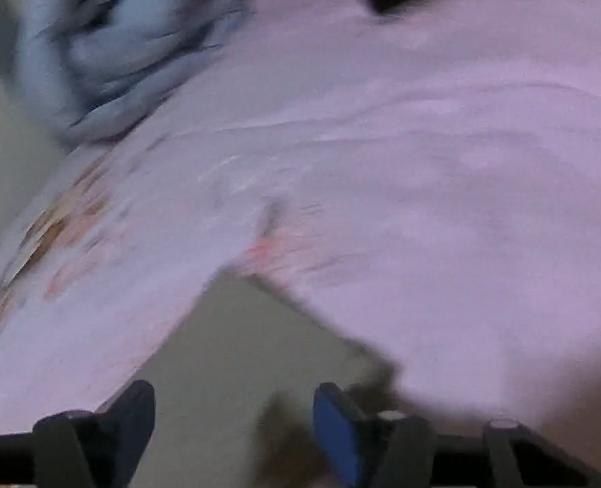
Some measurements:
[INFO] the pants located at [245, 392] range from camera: 240 mm
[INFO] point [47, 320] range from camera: 509 mm
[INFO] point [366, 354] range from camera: 213 mm
